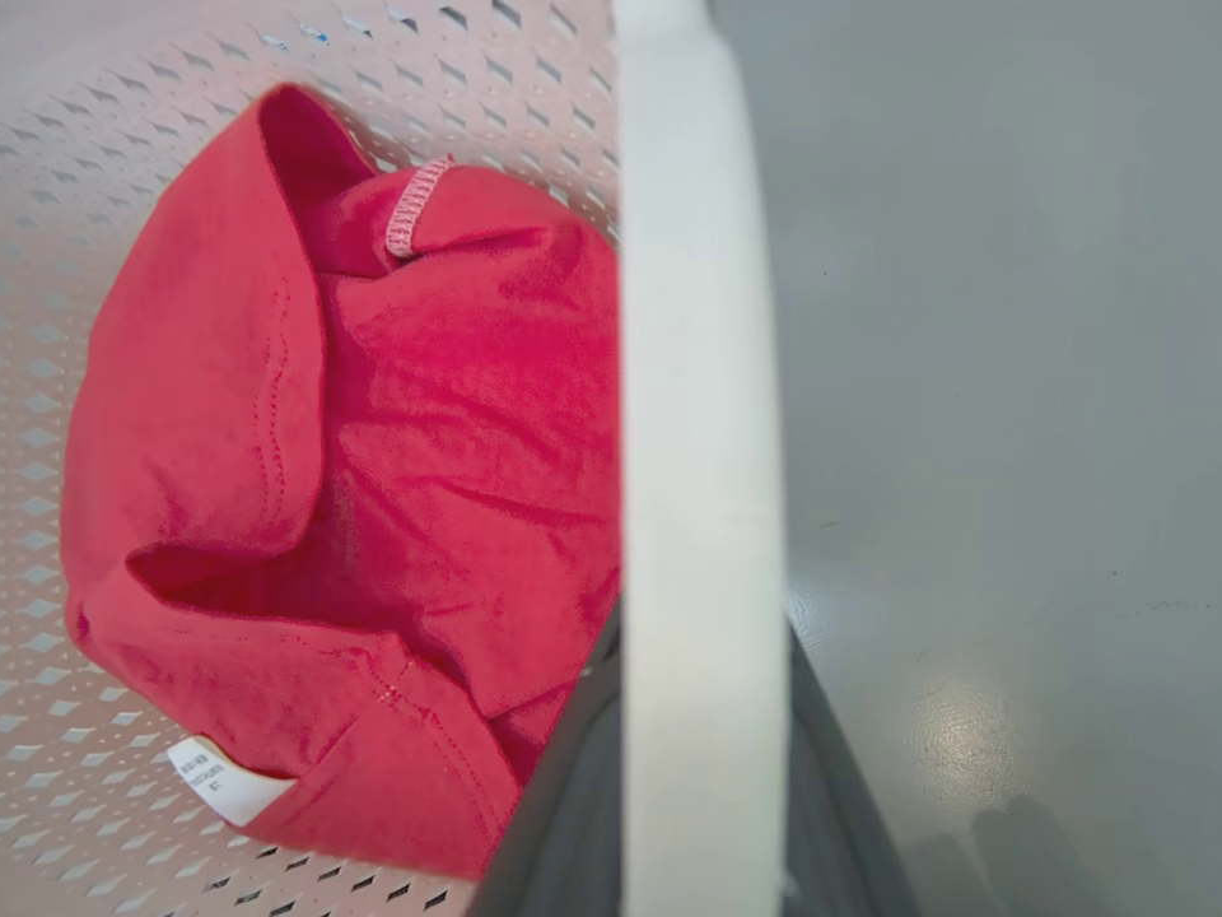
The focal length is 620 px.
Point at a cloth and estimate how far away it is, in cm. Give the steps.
Location: (339, 507)
Edges: (230, 757), (478, 169)
Span in the image = √((478 - 230)² + (757 - 169)²) = 638 px
Physical span ≈ 15.6 cm
Distance = focal length × physical span / span in the image = 620 × 15.6 / 638 = 15.2 cm
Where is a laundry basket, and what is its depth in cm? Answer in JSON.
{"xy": [33, 717], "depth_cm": 19.4}
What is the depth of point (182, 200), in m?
0.140
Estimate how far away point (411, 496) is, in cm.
15.2
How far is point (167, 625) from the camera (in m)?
0.123
